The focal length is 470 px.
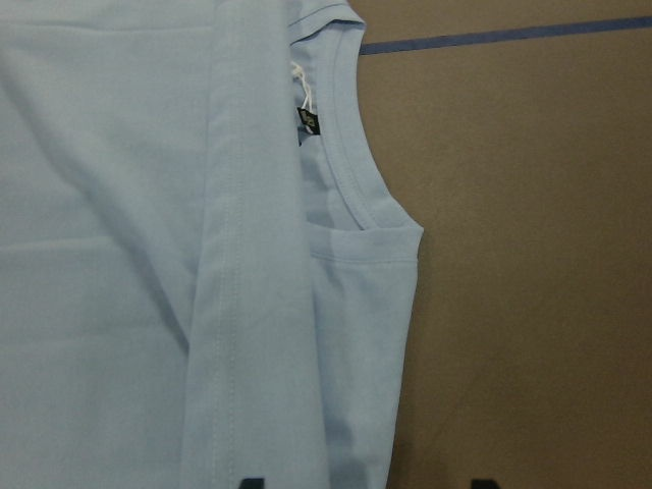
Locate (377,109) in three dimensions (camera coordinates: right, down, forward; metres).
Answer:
(0.030, -0.080, 0.283)

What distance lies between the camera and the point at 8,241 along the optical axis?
0.249 metres

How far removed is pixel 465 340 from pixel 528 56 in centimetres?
19.4

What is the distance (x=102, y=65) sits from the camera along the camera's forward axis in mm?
310

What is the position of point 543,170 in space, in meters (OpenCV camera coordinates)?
(0.118, -0.040, 0.257)

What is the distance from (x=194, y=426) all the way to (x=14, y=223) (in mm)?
153

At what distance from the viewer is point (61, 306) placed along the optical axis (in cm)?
23.0

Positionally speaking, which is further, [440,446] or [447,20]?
[447,20]

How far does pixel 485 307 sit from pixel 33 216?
0.792 ft

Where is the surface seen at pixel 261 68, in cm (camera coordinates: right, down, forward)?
(-4.2, -11.1, 30.0)

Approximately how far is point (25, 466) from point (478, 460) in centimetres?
18.8

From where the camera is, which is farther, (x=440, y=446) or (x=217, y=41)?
(x=217, y=41)

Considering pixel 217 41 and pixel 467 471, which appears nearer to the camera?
pixel 467 471

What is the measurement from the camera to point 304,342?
0.214 meters

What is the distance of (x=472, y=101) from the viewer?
0.930 ft

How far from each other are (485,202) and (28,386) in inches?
9.39

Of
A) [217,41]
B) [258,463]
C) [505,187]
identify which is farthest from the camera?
[217,41]

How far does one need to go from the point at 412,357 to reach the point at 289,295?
63mm

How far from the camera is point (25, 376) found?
0.215 meters

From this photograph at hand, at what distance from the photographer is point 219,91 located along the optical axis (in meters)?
0.292

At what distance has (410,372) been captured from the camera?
209mm

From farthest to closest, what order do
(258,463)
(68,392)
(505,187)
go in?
(505,187), (68,392), (258,463)

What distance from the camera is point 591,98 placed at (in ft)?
0.918
